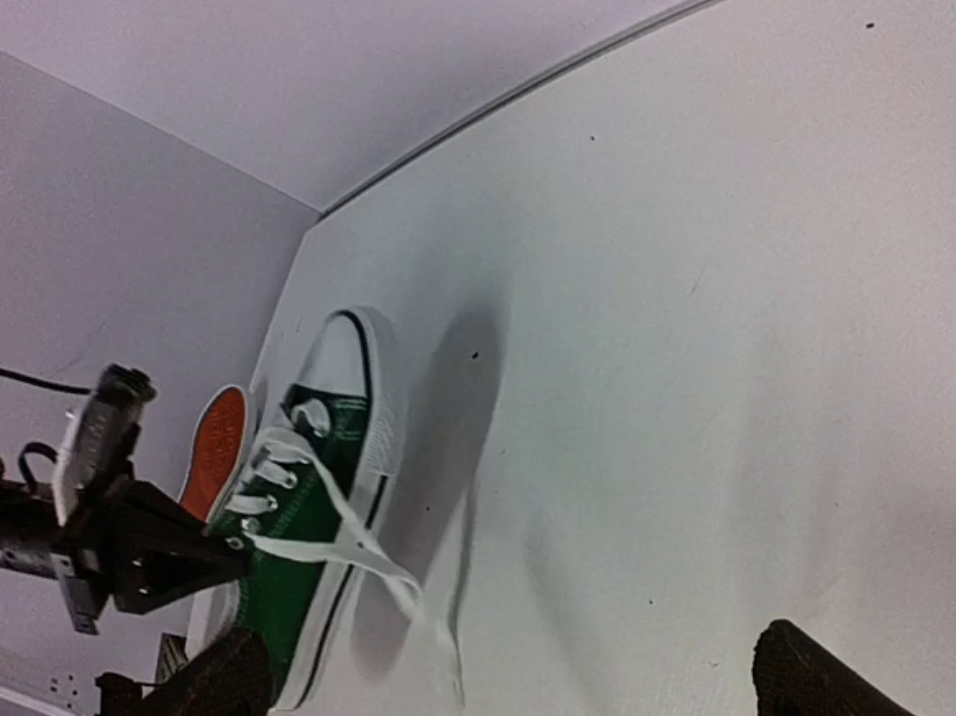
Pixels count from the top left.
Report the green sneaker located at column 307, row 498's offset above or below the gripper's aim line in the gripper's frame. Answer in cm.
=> Shift 9.7 cm down.
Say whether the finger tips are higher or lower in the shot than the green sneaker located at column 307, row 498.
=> The finger tips are lower in the shot.
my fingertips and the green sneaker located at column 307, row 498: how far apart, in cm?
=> The gap is 21.9 cm.
